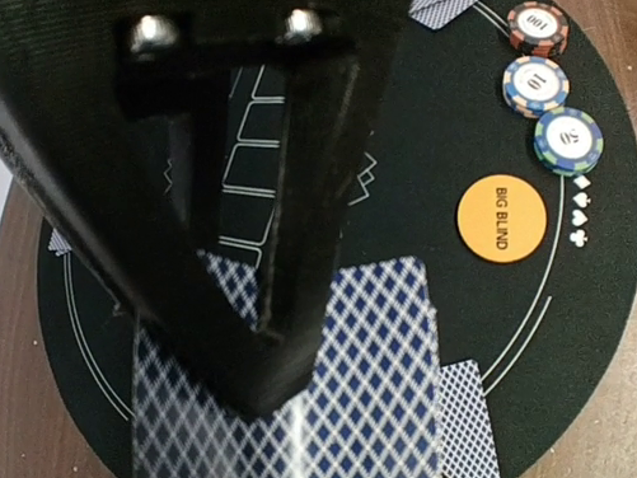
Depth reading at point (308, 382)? 7.4cm.
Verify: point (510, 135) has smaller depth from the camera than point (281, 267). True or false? False.
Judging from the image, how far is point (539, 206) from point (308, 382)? 18.6cm.
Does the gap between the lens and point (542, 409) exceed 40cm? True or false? False.
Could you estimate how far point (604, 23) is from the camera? 22.6cm.
